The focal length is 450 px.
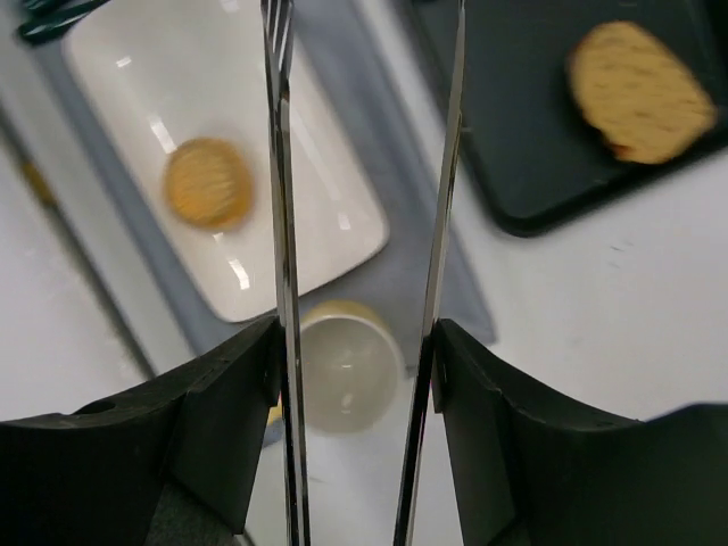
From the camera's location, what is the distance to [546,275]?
1.239ft

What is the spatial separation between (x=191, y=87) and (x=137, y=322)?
0.195 m

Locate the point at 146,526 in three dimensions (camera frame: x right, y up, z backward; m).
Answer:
(-0.036, -0.040, -0.070)

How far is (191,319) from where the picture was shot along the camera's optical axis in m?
0.367

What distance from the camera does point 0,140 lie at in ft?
1.142

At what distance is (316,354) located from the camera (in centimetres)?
29.7

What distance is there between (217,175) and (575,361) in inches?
12.97

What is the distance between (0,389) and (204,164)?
0.272 meters

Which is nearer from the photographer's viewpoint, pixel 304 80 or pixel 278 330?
pixel 278 330

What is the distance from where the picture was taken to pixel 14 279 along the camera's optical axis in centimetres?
36.2

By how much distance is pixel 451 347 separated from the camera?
0.120m

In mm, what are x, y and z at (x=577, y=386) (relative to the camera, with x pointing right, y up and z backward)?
(179, -103, -392)

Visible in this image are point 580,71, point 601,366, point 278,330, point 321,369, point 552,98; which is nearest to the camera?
point 278,330

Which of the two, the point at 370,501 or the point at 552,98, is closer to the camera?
the point at 552,98

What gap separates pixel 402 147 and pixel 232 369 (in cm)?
27.7

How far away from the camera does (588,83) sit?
0.335 m

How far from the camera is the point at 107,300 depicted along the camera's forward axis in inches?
14.47

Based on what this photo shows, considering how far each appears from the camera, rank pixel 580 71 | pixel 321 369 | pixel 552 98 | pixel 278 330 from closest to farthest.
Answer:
pixel 278 330 < pixel 321 369 < pixel 580 71 < pixel 552 98

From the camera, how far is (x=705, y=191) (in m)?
0.372

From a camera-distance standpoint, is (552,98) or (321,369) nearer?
(321,369)

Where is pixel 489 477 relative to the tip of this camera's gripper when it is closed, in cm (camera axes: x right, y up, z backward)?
(2.7, -1.8, 6.9)

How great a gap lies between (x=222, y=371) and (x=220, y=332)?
28.7cm

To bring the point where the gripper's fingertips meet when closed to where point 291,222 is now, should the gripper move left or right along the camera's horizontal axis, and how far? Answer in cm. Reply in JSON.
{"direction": "left", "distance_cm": 5.8}

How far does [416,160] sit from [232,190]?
14.0 centimetres

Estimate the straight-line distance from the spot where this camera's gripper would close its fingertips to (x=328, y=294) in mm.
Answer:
220

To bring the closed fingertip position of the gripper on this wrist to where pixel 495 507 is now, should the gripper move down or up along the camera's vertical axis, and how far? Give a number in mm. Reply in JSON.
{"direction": "down", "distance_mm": 22}

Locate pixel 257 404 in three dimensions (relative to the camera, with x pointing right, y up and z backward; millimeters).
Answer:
(-32, -37, -124)
